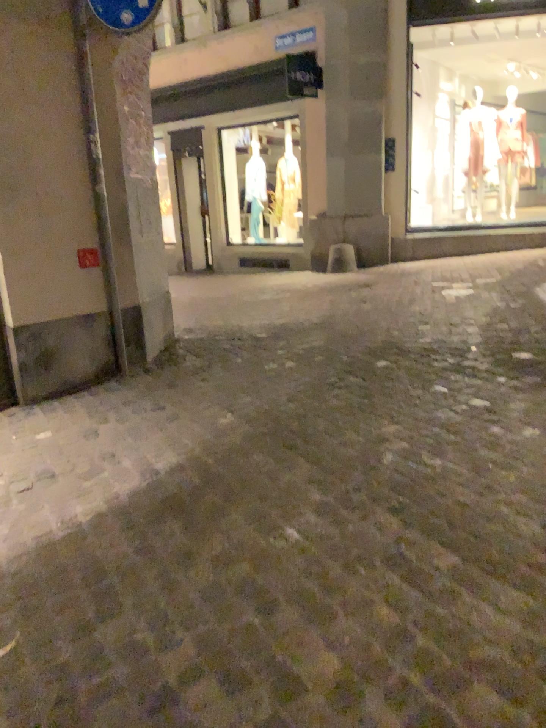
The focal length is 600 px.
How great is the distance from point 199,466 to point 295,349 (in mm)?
1633

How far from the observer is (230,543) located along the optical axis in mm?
2199

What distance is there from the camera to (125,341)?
4363mm

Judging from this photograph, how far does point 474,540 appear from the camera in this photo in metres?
2.04

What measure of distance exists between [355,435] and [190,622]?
1319mm

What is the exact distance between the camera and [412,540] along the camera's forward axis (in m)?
2.07

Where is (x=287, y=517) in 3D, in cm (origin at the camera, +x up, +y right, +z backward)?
(-62, 6, -232)

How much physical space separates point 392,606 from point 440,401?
5.07ft

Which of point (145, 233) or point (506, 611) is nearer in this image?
point (506, 611)

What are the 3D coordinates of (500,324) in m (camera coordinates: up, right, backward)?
(0.22, 1.56, -4.13)

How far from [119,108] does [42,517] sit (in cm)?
279

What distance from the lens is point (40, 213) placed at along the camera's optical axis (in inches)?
149

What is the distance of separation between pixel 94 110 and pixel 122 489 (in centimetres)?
254

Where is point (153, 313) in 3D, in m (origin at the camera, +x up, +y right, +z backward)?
(0.33, -0.91, -4.66)

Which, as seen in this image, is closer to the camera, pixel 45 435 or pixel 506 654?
pixel 506 654

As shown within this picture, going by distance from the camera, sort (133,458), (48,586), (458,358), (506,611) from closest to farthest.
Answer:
(506,611) → (48,586) → (133,458) → (458,358)

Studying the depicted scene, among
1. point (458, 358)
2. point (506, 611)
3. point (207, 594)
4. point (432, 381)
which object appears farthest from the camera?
point (458, 358)

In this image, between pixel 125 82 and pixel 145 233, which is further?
pixel 145 233

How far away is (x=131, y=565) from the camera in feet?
7.16

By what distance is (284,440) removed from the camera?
9.68ft

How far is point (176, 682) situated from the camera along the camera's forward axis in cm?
165

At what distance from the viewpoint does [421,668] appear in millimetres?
1574

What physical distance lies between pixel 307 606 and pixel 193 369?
2.54 meters
